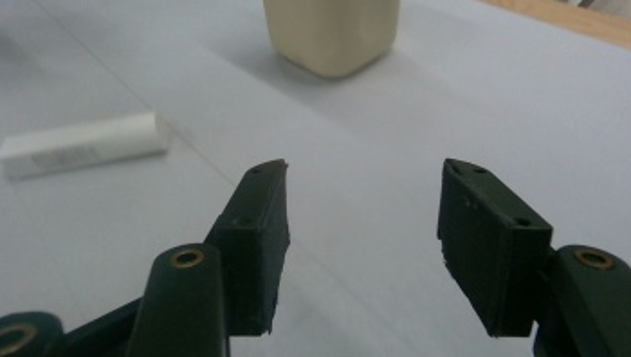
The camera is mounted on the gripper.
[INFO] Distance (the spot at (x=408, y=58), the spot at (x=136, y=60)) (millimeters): 222
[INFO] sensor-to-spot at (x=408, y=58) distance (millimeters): 300
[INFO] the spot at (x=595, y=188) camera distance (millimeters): 205
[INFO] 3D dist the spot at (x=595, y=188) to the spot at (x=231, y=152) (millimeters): 206
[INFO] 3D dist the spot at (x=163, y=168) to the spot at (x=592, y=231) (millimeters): 233
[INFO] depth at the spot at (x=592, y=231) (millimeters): 188
